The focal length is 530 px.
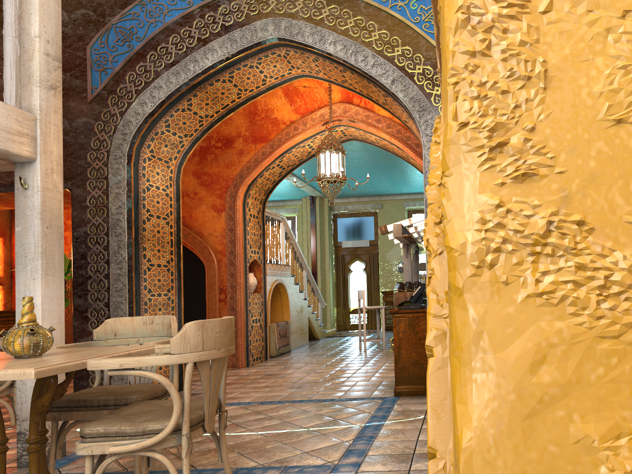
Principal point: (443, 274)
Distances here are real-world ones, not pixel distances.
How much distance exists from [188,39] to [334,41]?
1.84 m

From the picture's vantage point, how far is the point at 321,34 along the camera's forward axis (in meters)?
6.29

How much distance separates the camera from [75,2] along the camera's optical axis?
6.52 m

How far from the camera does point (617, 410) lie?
442mm

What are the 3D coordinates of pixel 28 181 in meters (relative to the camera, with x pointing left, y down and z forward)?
(3.39, -0.76, 4.28)

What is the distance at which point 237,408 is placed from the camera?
20.0ft

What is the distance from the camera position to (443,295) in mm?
597

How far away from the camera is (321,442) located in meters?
4.52

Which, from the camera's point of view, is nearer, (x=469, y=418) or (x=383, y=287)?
(x=469, y=418)

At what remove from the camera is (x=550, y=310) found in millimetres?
447

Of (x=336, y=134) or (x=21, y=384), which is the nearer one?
(x=21, y=384)

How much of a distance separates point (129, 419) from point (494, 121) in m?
2.99

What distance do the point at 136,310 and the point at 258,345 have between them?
3915 millimetres

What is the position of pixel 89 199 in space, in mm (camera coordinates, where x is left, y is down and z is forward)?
(4348, -928, 6452)

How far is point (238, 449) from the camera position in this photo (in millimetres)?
4446

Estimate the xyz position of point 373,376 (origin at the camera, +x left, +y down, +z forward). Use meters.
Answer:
(1.03, 1.54, 7.95)

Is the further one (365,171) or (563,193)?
(365,171)

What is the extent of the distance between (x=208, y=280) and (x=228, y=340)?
732cm

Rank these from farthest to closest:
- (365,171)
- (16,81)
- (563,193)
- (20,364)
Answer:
(365,171) > (16,81) > (20,364) > (563,193)

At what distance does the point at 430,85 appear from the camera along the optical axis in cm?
632

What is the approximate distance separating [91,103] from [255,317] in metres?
4.72

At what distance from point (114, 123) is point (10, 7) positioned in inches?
96.6

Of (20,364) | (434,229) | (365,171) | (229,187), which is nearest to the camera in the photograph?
(434,229)
